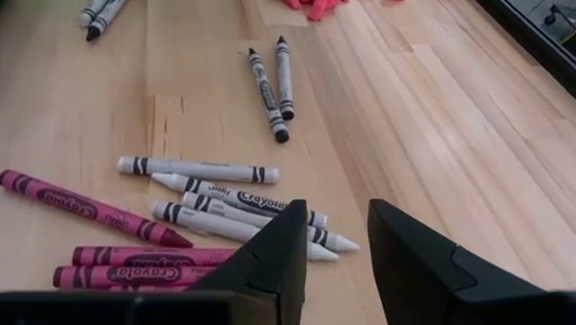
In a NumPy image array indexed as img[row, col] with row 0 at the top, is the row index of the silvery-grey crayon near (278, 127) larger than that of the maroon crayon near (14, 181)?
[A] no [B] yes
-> A
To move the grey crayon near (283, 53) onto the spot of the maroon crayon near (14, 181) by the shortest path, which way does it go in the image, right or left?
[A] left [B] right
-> A
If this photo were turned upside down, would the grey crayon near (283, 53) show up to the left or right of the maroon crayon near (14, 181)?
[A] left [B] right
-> A
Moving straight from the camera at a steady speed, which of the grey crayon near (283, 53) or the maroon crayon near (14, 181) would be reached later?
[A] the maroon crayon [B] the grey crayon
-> B
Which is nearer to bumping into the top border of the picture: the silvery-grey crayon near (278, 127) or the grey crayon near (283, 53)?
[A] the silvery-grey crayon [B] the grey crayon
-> B
